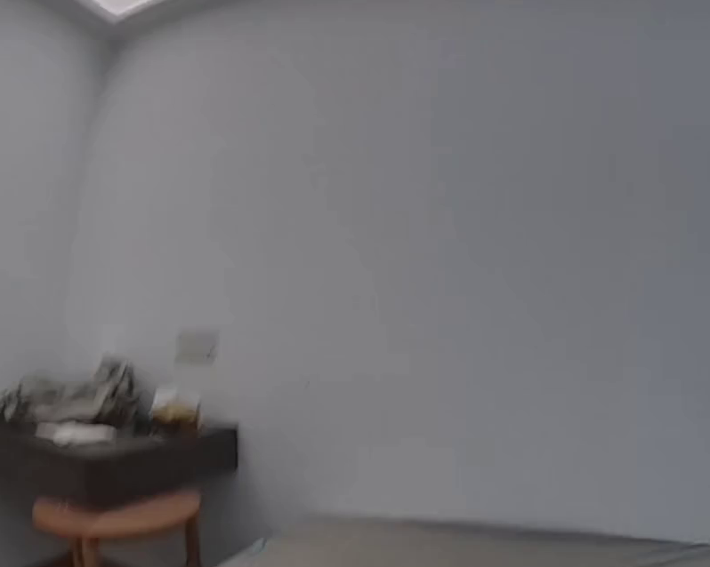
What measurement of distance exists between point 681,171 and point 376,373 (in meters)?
1.048

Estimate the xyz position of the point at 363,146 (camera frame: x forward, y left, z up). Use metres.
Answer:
(1.565, -0.015, 0.430)

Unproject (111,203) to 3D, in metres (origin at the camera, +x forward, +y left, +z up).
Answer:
(1.983, 1.012, 0.361)

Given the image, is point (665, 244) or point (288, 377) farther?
point (288, 377)

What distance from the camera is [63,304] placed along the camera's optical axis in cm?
201.8

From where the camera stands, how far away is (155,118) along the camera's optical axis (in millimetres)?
1957

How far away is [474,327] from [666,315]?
1.737 feet

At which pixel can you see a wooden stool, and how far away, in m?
(115, 521), 1.016 m

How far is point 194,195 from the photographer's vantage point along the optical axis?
180.0cm

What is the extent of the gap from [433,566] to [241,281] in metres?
1.067

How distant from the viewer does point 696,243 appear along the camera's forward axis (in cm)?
115.3

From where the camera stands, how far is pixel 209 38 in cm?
192.0

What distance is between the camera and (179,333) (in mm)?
1743

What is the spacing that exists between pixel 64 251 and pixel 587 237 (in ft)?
6.683

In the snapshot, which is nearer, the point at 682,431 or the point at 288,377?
the point at 682,431

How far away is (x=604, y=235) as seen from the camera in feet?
4.109

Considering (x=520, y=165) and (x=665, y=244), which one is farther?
(x=520, y=165)

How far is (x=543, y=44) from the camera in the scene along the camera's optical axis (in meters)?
1.396
